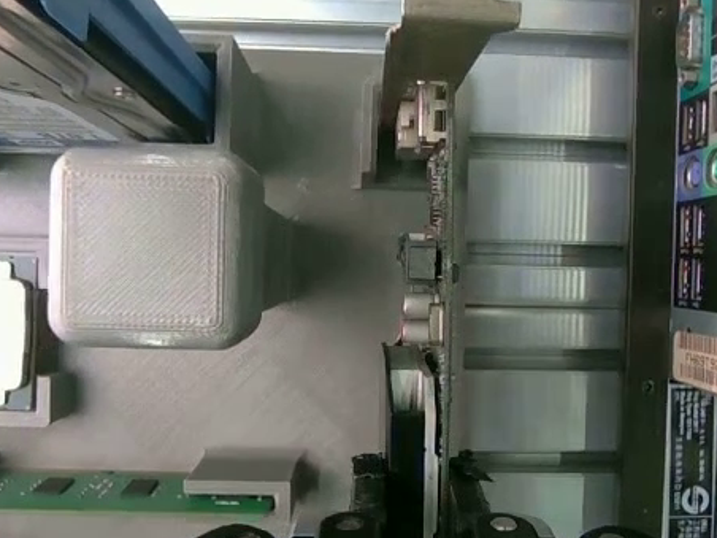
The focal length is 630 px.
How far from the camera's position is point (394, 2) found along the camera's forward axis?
0.769 ft

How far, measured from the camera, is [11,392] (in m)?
0.22

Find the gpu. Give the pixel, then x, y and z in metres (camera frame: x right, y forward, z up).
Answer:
[417,419], at (0.014, 0.141, -0.034)

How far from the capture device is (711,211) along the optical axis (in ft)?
0.64

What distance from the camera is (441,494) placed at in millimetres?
139

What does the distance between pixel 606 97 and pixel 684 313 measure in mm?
86

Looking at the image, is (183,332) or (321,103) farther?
(321,103)

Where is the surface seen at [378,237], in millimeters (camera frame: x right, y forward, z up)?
(7, 230, 12)

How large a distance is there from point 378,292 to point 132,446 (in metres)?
0.11

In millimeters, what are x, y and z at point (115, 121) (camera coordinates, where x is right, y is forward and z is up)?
(-65, 172, 40)

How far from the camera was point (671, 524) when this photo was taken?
21.7cm

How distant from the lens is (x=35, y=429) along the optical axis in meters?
0.23

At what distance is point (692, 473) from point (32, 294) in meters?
0.24

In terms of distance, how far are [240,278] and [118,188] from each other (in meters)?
0.02

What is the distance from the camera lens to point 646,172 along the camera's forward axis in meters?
0.22

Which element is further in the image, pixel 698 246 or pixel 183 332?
pixel 698 246

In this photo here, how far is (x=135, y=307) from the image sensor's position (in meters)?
0.09

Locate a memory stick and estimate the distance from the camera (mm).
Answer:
(72, 489), 215 mm
